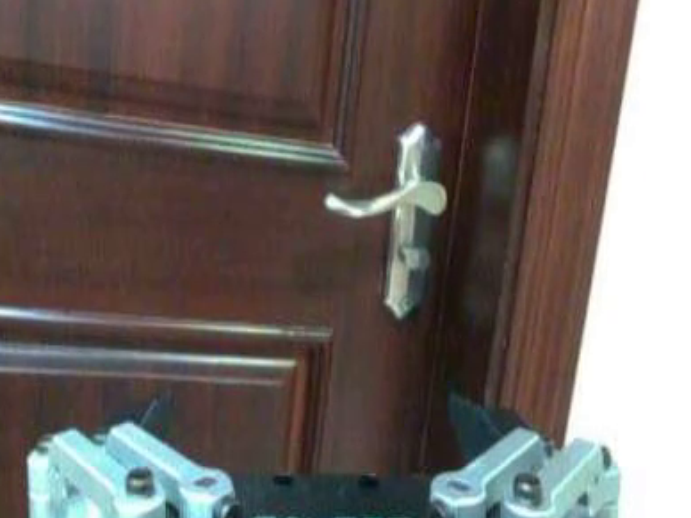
What's the range from the camera to point 317,331?
A. 63 cm B. 112 cm
A
Identify the one closer to the camera: point 9,276 or point 462,248.
A. point 9,276 B. point 462,248
A
Point 652,168 — depth?
A. 110 cm B. 16 cm C. 30 cm D. 58 cm
D
Please report the distance between the lens and point 330,130.
A. 29 cm B. 15 cm C. 58 cm
C
In terms of distance to the camera, which is greater: point 202,73 or point 414,454?
A. point 202,73 B. point 414,454
B
In three-dimensional space, how far apart are point 202,73 and point 317,331?
A. 43 cm B. 23 cm
B
Please estimate how far point 9,276 lies from point 330,130.
A. 15 cm B. 33 cm C. 23 cm D. 48 cm
B
